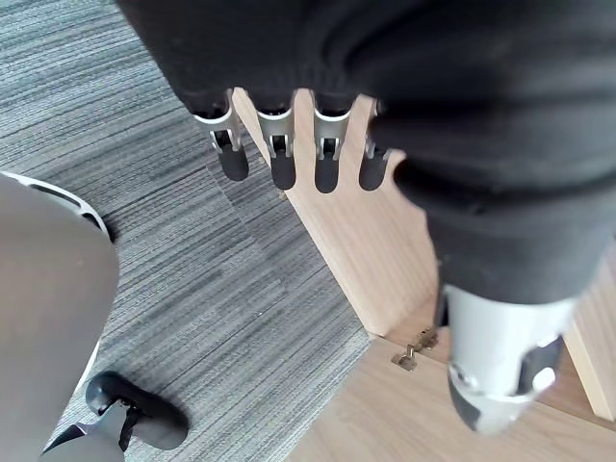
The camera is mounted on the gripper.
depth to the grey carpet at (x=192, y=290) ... 57.3 centimeters.
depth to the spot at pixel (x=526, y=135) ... 3.8 centimeters.
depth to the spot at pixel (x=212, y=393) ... 57.9 centimeters.
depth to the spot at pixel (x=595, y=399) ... 32.0 centimeters.
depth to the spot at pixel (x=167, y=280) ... 55.7 centimeters.
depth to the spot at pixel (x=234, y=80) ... 6.7 centimeters.
